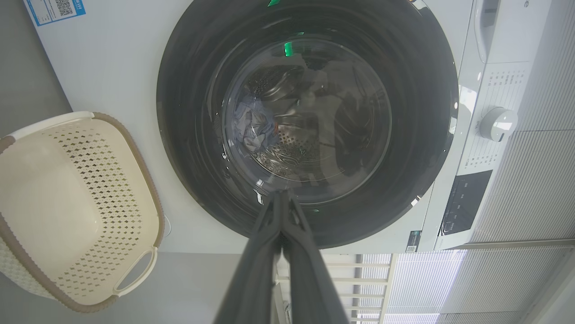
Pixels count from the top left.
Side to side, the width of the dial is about five centimetres.
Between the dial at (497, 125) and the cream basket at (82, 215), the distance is eighty centimetres.
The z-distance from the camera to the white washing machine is thirty-four centimetres.
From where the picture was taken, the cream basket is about forty-four centimetres away.
